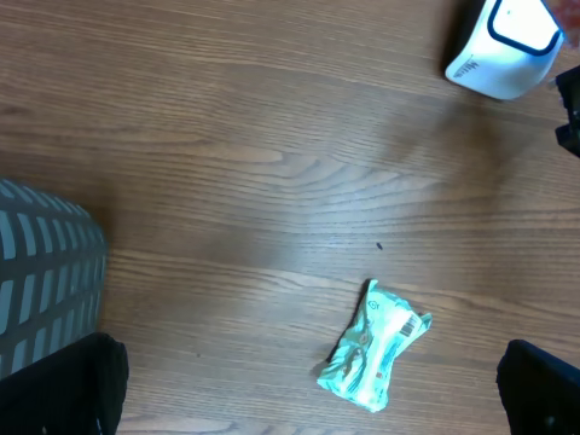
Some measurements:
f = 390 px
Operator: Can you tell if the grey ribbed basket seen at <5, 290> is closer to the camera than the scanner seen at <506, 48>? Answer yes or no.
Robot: Yes
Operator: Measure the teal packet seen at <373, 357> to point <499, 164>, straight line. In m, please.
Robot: Around 0.256 metres
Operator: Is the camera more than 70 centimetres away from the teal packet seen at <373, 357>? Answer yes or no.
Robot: No
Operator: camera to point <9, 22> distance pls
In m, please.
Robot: Around 0.393 metres
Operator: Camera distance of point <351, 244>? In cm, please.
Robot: Around 41.7 centimetres
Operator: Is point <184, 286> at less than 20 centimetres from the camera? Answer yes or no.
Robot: No
